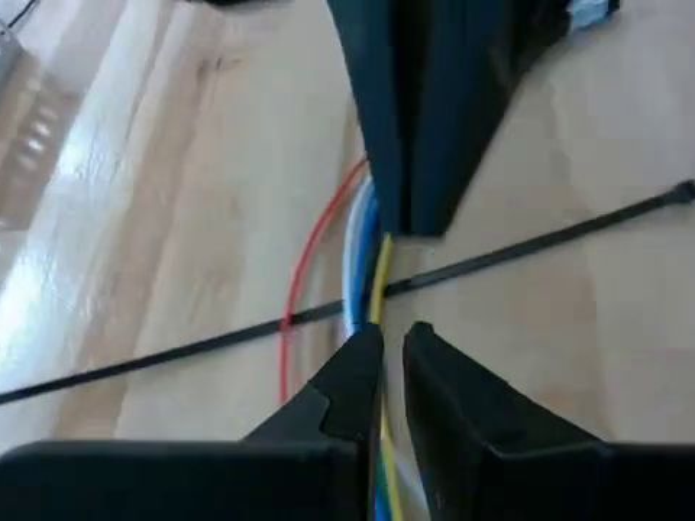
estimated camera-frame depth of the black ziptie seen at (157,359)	187 mm.
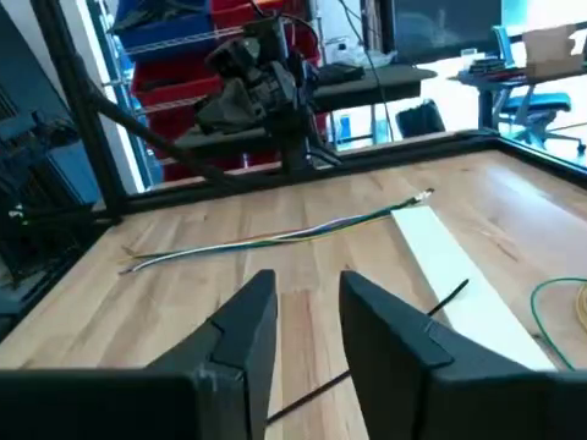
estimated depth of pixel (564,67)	2078 mm.
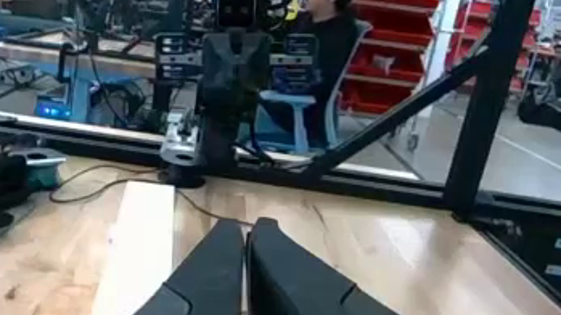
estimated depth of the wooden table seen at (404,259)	589 mm.
